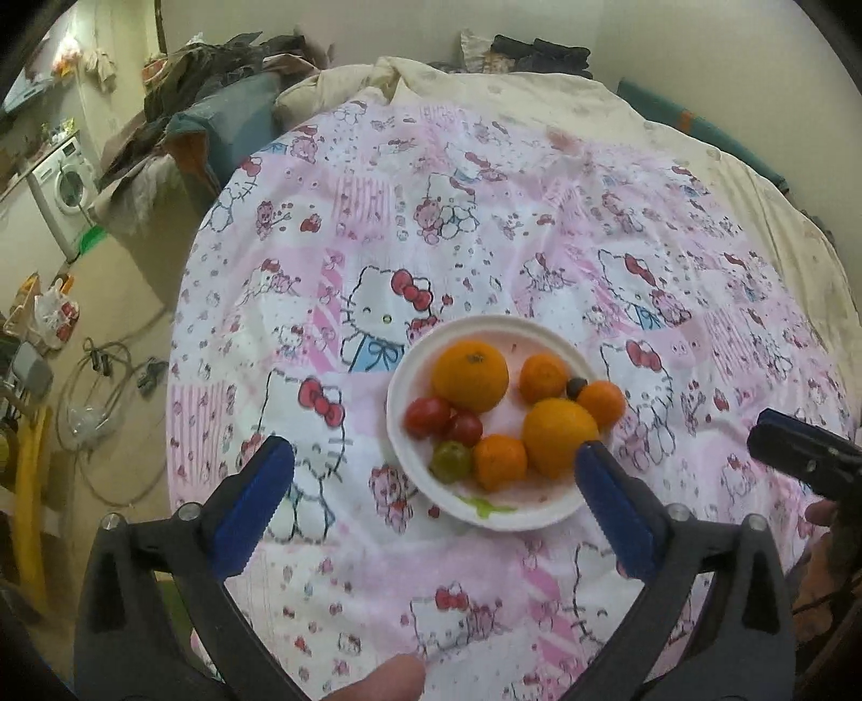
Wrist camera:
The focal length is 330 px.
- At a 2in opening, is the green tomato at [451, 462] too wide for the gripper fingers?
= no
- Quick one: in the image, is the cloth at [485, 227] down or up from the white plate at [409, 463]?
= up
- Seen in the photo, is the small dark fruit at [576, 387] positioned left or right of the white plate at [409, 463]?
= right
- So to get the cloth at [485, 227] to the small dark fruit at [576, 387], are we moving it closer to the camera or farther from the camera?
= closer
- Suppose the green tomato at [451, 462] doesn't move. Would the cloth at [485, 227] have to travel farther from the camera or closer to the camera to reach it?
= closer
- compared to the white plate at [409, 463], is the cloth at [485, 227] farther from or closer to the camera?
= farther
